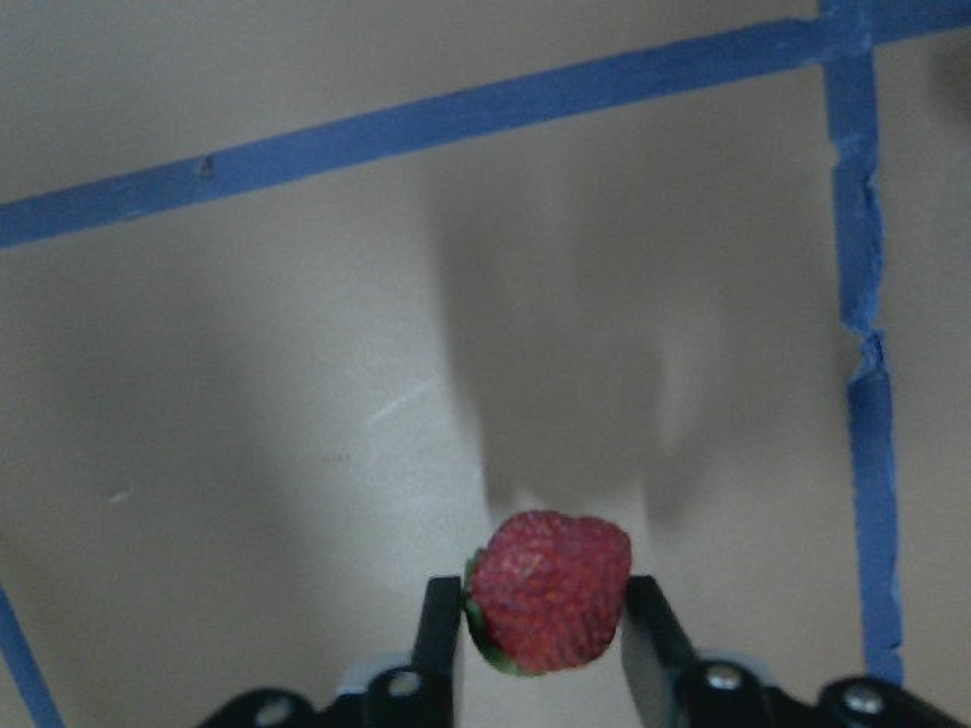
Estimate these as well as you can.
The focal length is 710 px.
the green cap side relative to gripper (left/right): left
viewer distance to the green cap: 145 mm
